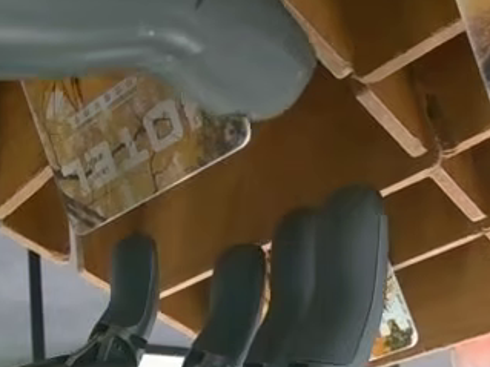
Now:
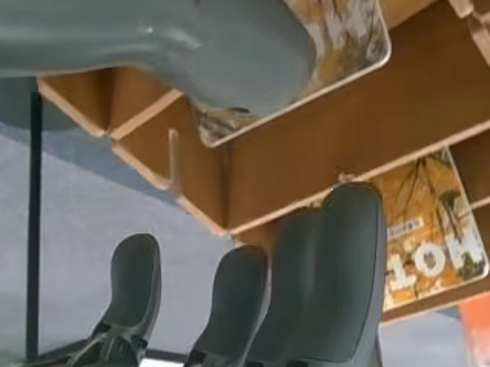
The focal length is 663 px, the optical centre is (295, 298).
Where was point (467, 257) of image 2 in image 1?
[393, 324]
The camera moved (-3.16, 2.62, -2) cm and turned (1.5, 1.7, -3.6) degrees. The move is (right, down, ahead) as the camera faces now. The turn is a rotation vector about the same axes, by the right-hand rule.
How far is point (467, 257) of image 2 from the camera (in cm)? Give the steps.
In image 1: (393, 324)
Lens distortion: small
Without the rotation = (393, 324) rotated by (-1.5, -1.7, 3.6) degrees = (371, 347)
Shift in x = 371 - 467 = -96 px
Pixels from centre = 371 - 295 = 76 px
Depth = (focal length × move right - pixels from centre × move ahead) / shift = (663 × (-3.16) - 76 × (-2)) / (-96) = (-2095.08 - (-152)) / (-96) = -1943.08 / (-96) = 20.2 cm
